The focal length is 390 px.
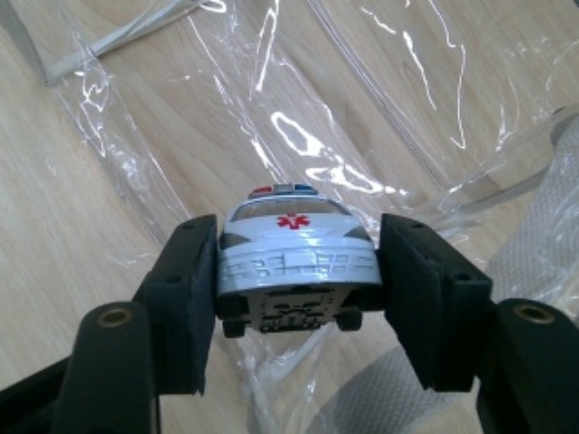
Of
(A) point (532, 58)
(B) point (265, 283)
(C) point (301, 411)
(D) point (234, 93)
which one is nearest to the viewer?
(B) point (265, 283)

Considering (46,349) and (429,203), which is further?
(429,203)

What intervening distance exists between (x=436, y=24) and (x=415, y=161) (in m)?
0.119

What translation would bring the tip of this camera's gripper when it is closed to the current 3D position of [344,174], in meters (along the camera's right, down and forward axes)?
(0.037, -0.039, 0.169)

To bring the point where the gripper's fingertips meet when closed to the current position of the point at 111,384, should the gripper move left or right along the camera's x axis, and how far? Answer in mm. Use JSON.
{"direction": "left", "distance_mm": 26}

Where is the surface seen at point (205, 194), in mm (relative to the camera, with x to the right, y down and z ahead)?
(-56, -15, 256)

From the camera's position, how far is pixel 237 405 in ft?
0.791

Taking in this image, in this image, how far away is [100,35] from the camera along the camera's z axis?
0.839ft

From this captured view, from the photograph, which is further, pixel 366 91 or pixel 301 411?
pixel 366 91

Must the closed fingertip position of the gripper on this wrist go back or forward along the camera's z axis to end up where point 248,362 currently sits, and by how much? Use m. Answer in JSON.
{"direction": "forward", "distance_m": 0.133}

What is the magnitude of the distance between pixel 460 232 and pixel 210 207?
7.13 inches

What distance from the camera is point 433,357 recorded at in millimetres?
73

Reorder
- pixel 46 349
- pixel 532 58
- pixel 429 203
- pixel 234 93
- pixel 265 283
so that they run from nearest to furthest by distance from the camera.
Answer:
pixel 265 283 < pixel 46 349 < pixel 234 93 < pixel 429 203 < pixel 532 58

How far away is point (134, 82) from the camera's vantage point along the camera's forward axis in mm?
256

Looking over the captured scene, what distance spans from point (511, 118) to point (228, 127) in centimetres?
22.6

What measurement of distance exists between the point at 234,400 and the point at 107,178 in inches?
6.35

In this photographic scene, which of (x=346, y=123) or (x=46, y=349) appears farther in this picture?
(x=346, y=123)

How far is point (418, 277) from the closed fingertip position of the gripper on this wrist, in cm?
4.1

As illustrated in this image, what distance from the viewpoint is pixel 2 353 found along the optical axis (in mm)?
216

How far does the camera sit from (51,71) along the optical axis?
242 millimetres

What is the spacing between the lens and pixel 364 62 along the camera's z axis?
0.300m

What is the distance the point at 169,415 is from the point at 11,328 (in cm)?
10.6

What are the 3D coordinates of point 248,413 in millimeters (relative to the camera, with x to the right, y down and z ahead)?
(-26, 122, 242)

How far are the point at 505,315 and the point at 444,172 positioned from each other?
0.833 ft

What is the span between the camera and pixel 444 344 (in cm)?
7.2

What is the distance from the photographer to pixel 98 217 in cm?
23.9

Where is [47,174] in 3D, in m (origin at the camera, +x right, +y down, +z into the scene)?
(-0.151, -0.027, 0.236)
